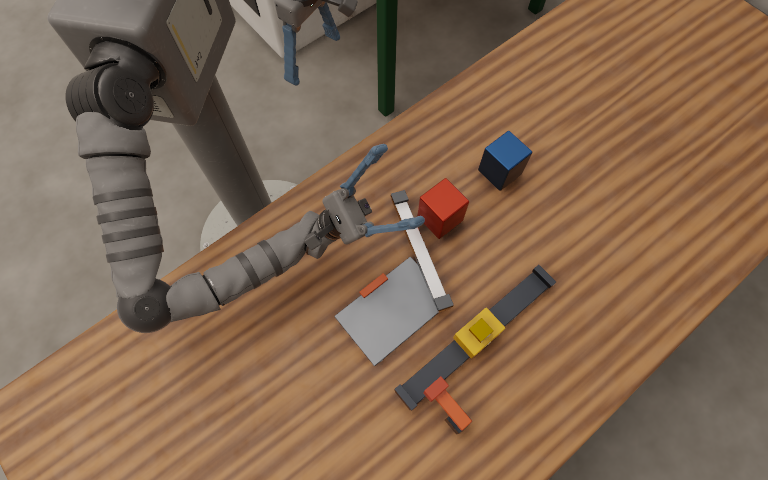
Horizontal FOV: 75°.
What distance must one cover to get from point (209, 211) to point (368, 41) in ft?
3.806

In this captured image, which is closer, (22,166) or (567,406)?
(567,406)

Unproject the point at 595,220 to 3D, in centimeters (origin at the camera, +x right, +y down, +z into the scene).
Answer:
(50.3, -4.6, 120.2)

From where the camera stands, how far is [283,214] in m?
1.208

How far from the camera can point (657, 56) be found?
1.399 m

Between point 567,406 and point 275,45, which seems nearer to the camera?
point 567,406

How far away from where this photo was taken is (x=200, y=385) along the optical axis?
105.2 centimetres

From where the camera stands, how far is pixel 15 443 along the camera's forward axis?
1.008m

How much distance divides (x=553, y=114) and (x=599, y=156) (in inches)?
6.39

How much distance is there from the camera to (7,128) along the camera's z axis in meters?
2.324

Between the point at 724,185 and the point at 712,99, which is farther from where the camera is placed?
the point at 712,99

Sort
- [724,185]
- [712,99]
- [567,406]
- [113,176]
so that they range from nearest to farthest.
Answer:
[113,176], [567,406], [724,185], [712,99]

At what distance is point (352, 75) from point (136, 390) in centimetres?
182.0

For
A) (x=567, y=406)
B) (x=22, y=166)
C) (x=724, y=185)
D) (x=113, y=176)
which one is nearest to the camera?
(x=113, y=176)

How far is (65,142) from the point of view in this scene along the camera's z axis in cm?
229.5

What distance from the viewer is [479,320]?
1040 mm

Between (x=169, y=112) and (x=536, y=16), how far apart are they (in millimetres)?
2170

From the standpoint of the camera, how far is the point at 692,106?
133.3cm

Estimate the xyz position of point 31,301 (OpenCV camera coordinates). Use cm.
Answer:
(-139.7, 24.4, 200.2)

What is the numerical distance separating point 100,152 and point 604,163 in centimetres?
110.8

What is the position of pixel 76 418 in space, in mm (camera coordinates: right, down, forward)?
(-625, 363, 1027)

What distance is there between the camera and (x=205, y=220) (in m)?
2.141

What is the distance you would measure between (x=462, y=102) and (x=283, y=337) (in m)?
0.756
